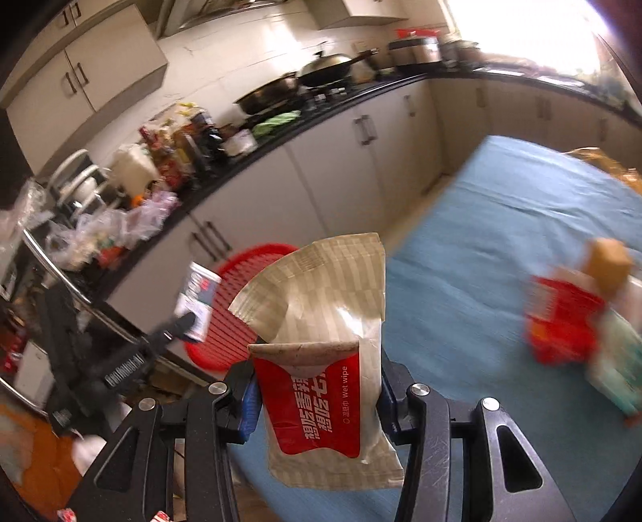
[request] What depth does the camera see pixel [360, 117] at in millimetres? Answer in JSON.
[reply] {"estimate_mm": 869}
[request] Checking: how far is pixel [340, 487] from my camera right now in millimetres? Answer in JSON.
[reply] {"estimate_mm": 84}
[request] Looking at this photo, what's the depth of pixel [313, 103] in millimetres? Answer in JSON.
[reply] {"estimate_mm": 871}
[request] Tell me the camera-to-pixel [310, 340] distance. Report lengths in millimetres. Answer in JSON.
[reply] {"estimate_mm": 86}
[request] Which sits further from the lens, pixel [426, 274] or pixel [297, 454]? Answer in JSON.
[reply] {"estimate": "pixel [426, 274]"}
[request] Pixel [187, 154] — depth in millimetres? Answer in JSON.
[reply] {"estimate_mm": 627}
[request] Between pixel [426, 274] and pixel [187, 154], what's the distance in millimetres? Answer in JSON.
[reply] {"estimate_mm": 755}
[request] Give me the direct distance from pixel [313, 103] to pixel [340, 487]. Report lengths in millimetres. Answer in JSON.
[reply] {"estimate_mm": 1154}
